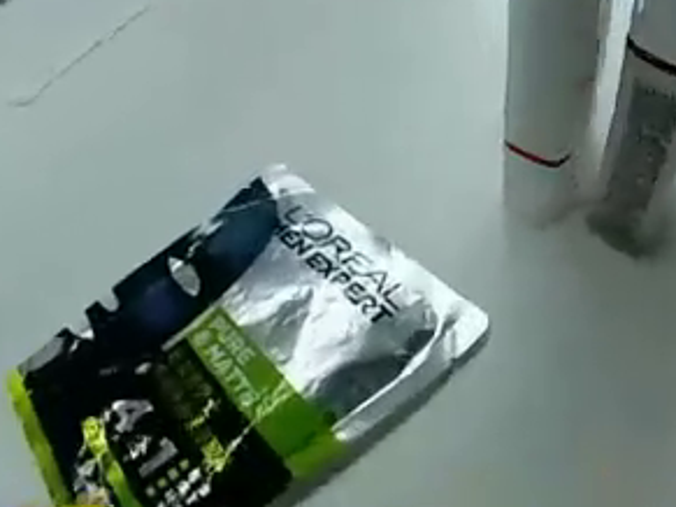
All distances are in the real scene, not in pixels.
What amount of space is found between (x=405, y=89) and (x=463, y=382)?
167 millimetres

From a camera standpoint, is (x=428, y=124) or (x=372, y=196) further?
(x=428, y=124)

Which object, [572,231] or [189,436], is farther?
[572,231]

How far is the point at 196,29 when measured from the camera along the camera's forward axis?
36.2 centimetres

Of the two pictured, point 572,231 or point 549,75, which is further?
point 572,231

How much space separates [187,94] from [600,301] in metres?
0.260

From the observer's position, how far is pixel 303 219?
20.6cm

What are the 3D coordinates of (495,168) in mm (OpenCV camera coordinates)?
(72, -39, 213)

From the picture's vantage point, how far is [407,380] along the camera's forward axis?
0.497 ft

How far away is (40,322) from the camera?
194 millimetres

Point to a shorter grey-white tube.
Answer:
(656, 66)

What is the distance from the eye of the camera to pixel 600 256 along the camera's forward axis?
0.578 feet

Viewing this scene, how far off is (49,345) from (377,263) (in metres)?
0.144

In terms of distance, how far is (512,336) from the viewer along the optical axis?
0.162 meters

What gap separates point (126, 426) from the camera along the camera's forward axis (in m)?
0.156

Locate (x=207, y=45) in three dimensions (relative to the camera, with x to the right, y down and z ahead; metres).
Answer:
(-0.090, -0.157, 0.335)

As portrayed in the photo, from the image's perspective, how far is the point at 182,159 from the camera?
0.250m

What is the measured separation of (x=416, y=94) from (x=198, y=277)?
0.499 feet
